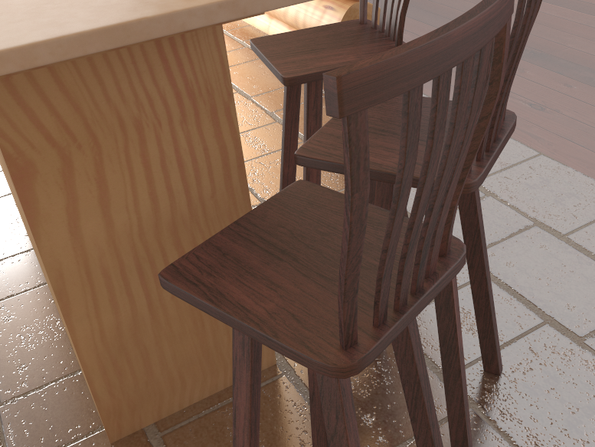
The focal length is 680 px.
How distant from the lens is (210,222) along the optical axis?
5.97 ft

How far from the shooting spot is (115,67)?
59.3 inches

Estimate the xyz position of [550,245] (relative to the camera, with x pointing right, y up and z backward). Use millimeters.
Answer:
(963, -85, -2539)

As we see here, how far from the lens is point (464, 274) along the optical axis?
245cm

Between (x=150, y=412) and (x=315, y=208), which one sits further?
(x=150, y=412)

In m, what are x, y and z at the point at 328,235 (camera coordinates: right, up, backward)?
(0.06, -0.02, -1.26)

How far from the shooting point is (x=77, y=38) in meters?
1.10

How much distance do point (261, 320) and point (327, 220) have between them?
0.96 ft

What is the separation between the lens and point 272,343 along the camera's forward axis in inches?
41.8

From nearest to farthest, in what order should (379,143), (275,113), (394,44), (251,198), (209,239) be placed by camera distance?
(209,239) → (379,143) → (394,44) → (251,198) → (275,113)

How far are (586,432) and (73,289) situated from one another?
1.41 m

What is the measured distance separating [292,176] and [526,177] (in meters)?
1.14

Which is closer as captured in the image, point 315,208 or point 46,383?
point 315,208

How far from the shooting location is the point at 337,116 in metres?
0.71

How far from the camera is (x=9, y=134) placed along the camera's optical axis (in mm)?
1467

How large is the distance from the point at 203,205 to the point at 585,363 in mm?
1249

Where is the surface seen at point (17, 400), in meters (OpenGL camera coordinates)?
(-0.87, -0.55, -2.18)

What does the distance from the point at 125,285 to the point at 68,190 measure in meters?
0.32

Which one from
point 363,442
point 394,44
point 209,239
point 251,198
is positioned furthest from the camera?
point 251,198

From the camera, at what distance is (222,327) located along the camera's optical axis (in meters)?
2.01

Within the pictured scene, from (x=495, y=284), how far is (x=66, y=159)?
153cm

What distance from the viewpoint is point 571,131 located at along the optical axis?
10.7 ft

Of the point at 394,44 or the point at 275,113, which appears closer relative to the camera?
the point at 394,44
